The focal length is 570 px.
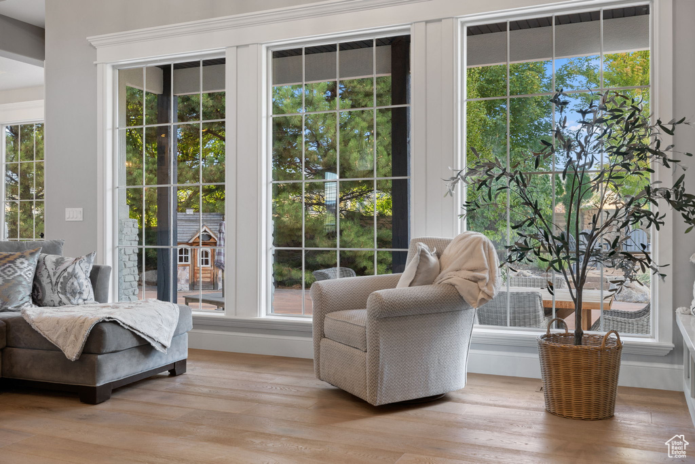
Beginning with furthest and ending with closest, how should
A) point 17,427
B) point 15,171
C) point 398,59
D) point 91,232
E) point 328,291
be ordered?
point 15,171, point 91,232, point 398,59, point 328,291, point 17,427

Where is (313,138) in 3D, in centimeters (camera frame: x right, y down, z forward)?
(-25, -67, 413)

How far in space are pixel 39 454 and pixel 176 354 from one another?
4.06ft

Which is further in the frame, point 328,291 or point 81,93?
point 81,93

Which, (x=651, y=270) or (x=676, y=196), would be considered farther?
(x=651, y=270)

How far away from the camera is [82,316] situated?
2.94 m

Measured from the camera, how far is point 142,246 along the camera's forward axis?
465cm

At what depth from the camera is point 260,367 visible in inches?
147

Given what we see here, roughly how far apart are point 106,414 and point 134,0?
3373mm

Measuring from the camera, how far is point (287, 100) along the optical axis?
13.9ft

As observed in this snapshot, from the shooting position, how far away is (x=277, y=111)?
13.9 ft

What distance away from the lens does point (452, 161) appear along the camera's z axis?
368 cm

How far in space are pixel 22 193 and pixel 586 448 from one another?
7684 mm

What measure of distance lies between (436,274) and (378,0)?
1948 mm

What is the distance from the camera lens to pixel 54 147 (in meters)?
4.92

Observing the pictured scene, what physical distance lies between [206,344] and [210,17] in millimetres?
2501

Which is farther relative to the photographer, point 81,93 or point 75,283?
point 81,93

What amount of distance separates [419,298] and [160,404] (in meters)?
1.41

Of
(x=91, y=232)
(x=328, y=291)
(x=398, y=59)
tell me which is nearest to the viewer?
(x=328, y=291)

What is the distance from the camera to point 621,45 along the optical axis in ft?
11.1

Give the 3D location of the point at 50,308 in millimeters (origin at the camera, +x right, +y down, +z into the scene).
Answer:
(-1669, 431, 3215)

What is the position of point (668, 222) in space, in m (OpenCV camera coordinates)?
(1.81, -0.05, 3.23)

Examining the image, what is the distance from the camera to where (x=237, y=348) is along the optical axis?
4.28 meters
